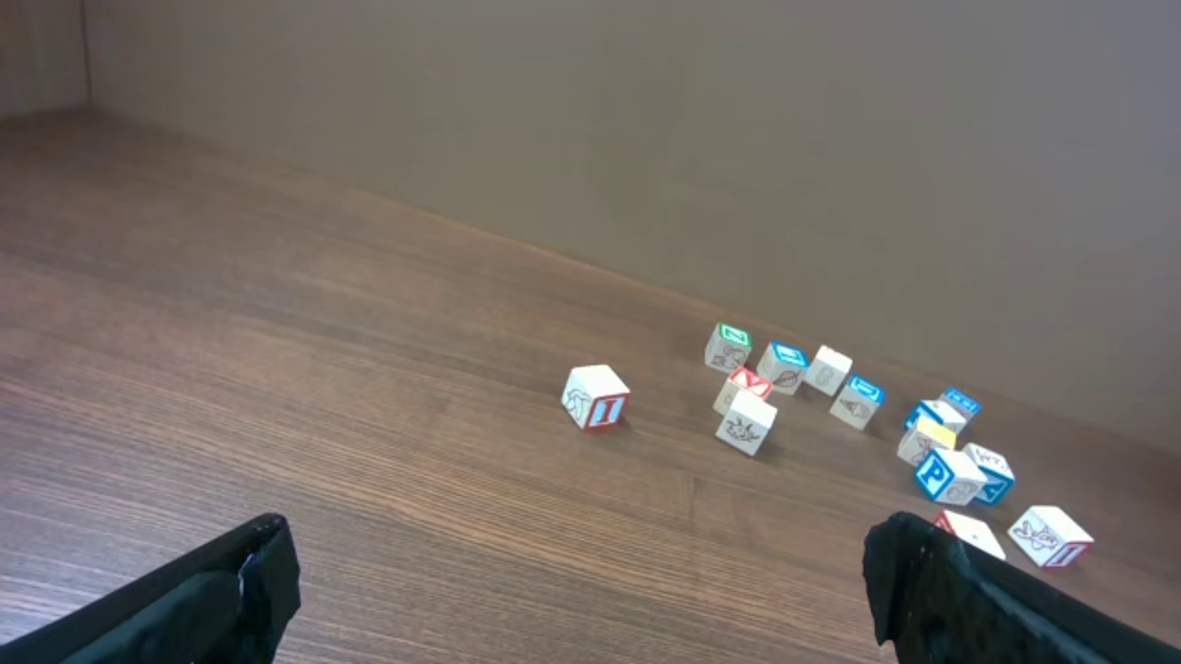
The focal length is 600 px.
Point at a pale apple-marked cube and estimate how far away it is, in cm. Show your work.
Location: (748, 421)
Endpoints: (734, 447), (758, 399)
Apparent size = sqrt((758 - 734)^2 + (447 - 399)^2) = 54 px
Physical size: about 3.8 cm
Depth = focal length * physical size / apparent size = 600 * 3.8 / 54 = 42.2 cm
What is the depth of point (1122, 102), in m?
0.509
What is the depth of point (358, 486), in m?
0.300
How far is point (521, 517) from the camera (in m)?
0.315
